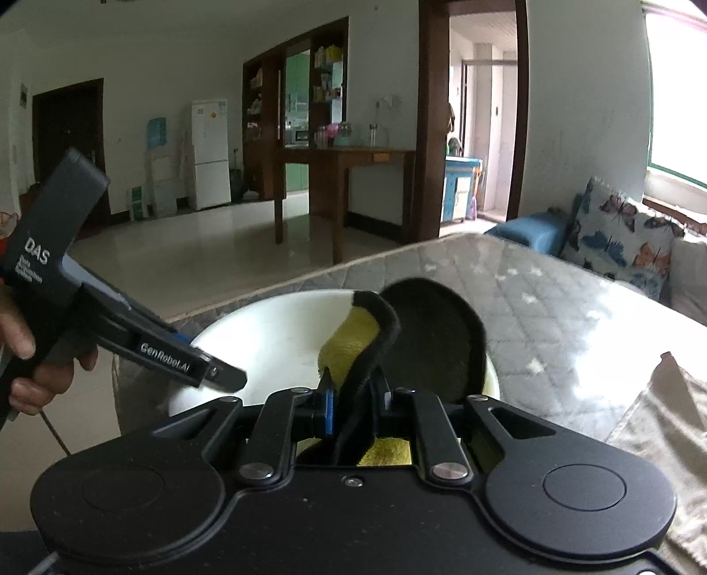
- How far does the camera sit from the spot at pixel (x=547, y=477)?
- approx. 0.05m
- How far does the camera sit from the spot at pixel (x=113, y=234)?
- approx. 3.19m
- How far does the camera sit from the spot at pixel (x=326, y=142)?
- approx. 2.40m
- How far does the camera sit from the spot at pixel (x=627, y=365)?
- approx. 0.27m
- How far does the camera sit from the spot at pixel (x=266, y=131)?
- approx. 3.77m
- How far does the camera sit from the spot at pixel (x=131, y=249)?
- approx. 2.66m
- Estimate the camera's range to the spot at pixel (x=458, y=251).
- approx. 0.57m
